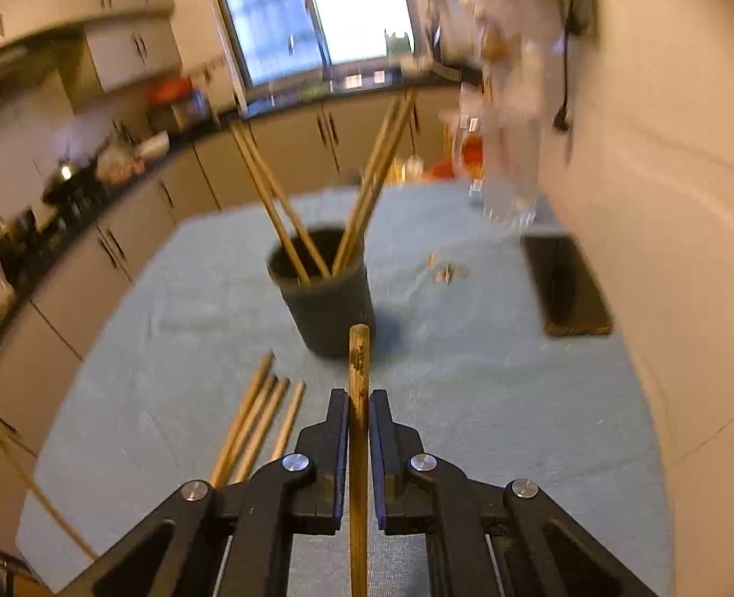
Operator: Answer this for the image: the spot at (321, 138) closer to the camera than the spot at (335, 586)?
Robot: no
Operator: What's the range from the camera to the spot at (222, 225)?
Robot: 56.9 centimetres
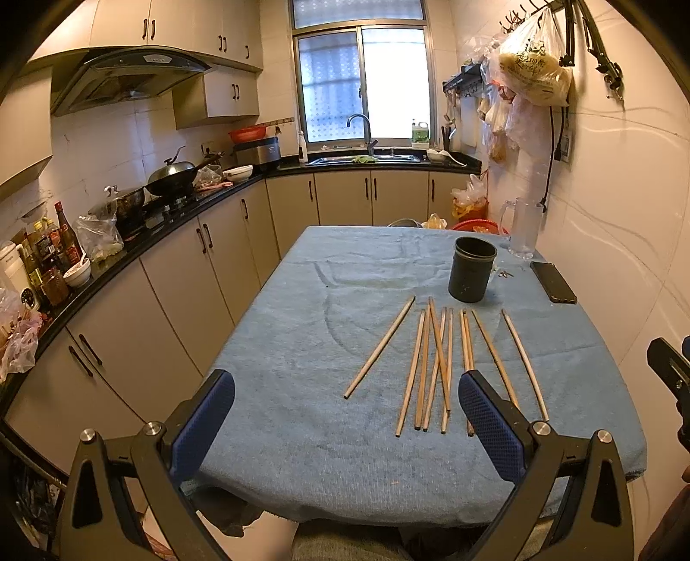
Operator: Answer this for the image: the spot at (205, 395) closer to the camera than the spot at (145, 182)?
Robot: yes
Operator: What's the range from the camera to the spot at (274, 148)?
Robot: 158.6 centimetres
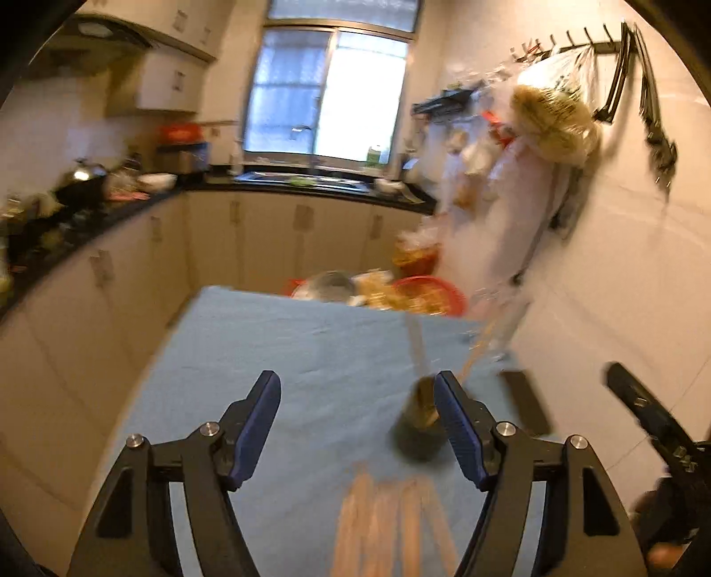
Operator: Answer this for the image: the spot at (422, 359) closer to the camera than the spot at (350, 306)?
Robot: yes
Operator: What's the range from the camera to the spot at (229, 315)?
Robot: 48.9 centimetres
